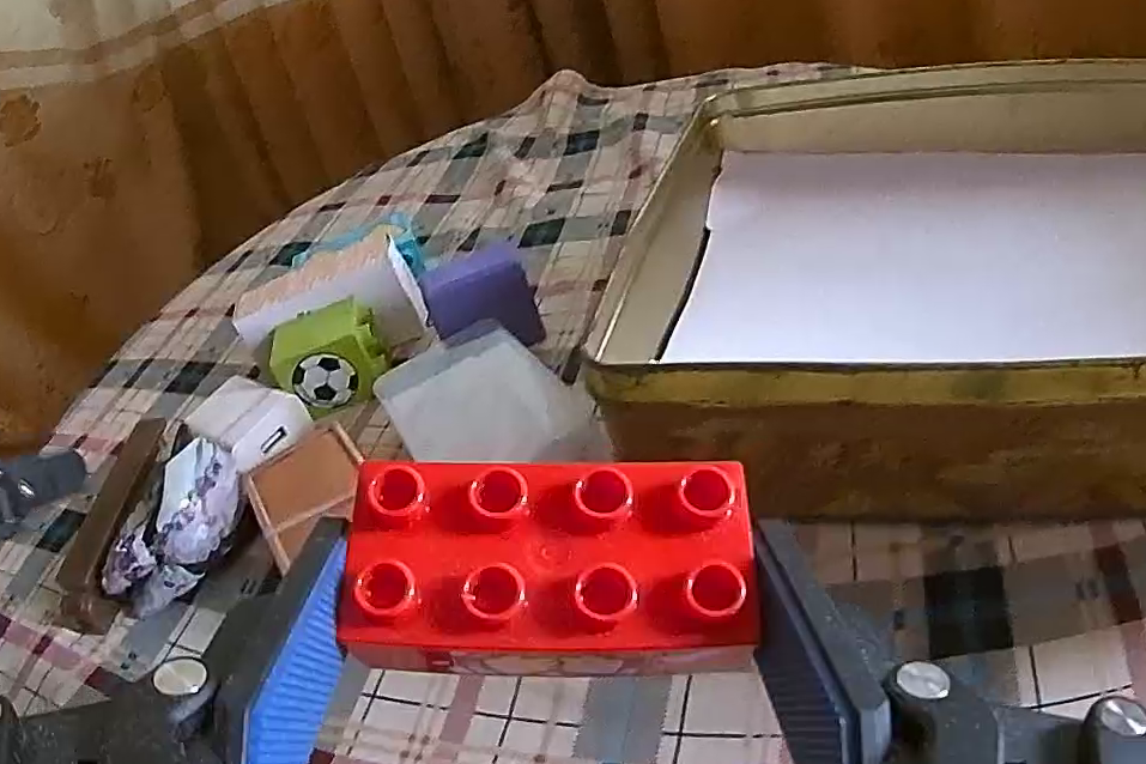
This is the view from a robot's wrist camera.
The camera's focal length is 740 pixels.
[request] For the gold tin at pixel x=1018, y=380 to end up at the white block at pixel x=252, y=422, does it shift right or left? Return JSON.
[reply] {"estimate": "left"}
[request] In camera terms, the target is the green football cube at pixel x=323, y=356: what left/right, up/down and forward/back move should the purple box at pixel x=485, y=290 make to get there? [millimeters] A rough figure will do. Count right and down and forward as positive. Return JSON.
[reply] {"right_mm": -64, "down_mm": 25, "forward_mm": 6}
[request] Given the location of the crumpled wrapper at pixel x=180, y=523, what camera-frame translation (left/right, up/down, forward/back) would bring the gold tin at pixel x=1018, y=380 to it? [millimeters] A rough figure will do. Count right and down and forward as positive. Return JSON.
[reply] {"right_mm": -219, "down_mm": 51, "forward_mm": 82}
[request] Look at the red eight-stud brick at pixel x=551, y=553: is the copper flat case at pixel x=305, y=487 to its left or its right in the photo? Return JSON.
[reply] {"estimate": "left"}
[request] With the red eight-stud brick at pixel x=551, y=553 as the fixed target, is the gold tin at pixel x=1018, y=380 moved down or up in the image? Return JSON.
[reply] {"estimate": "down"}
